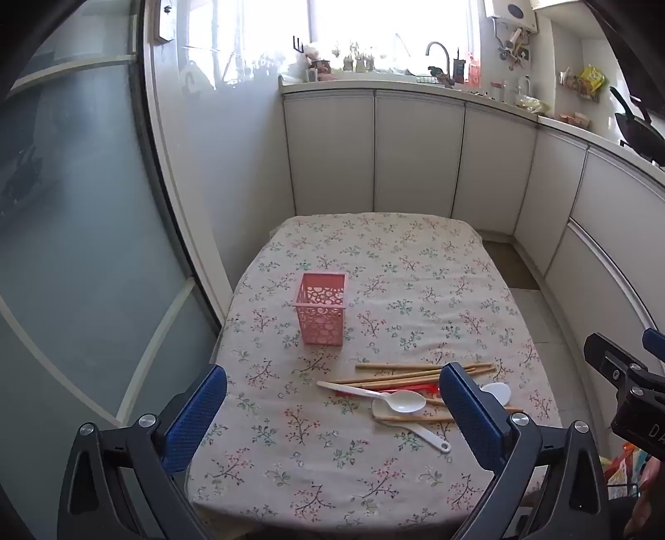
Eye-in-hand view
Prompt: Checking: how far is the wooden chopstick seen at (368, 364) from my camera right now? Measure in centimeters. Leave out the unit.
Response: 39.3

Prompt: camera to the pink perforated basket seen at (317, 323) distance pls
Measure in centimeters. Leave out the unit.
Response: 38.9

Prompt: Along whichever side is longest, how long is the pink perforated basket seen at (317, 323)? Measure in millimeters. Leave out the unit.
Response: 119

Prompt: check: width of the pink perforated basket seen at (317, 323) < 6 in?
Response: Yes

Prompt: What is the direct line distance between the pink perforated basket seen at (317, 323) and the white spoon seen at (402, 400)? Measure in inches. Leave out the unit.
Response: 6.8

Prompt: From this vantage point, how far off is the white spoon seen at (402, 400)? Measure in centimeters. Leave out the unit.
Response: 34.2

